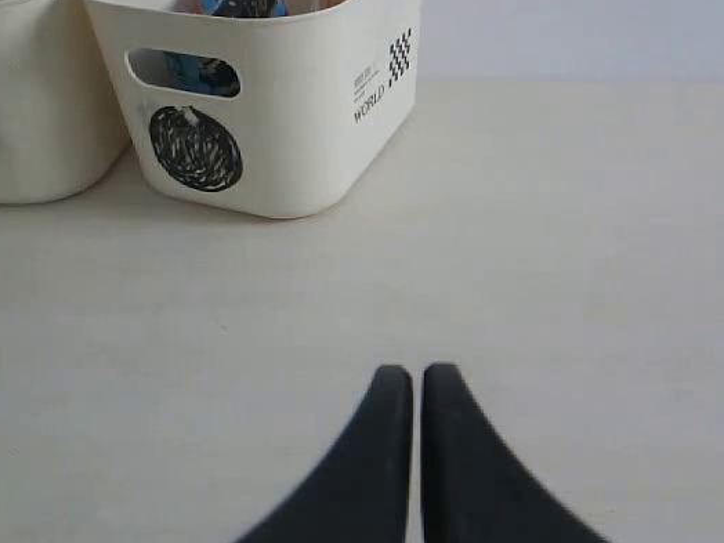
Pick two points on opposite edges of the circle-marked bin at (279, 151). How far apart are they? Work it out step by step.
True size ≈ 22.9 cm
Edge pixels: (111, 72), (415, 72)
Apparent size = 415 - 111 = 304 px
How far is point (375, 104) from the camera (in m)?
0.50
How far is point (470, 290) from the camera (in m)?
0.41
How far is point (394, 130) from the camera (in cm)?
55.9
